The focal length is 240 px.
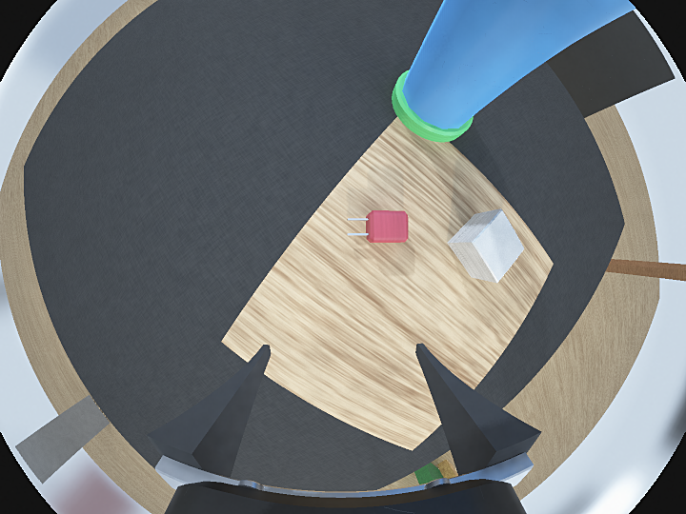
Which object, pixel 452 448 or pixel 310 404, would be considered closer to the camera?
pixel 452 448

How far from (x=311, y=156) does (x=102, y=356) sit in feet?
1.32

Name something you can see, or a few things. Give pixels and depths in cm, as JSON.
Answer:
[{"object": "charger", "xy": [385, 227], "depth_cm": 19.0}, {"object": "cube", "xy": [487, 246], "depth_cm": 17.6}]

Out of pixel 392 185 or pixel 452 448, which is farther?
pixel 392 185

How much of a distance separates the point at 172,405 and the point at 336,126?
383mm

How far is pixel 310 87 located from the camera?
8.11 inches

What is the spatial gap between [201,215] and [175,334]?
0.437 ft

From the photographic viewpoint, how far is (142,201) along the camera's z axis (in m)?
0.20

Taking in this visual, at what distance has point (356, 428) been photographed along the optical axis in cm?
22.5

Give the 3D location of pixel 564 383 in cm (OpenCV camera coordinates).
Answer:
(201.7, 114.9, 128.7)

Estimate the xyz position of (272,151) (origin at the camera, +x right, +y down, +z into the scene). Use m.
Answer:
(-0.068, -0.101, 0.207)

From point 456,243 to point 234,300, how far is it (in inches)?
8.45

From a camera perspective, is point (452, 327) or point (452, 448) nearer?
point (452, 448)

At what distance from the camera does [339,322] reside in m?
0.22

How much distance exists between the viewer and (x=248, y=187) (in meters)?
0.21

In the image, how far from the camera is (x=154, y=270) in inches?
8.04

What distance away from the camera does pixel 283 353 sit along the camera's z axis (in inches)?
8.51

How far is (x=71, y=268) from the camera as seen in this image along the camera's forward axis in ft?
0.63
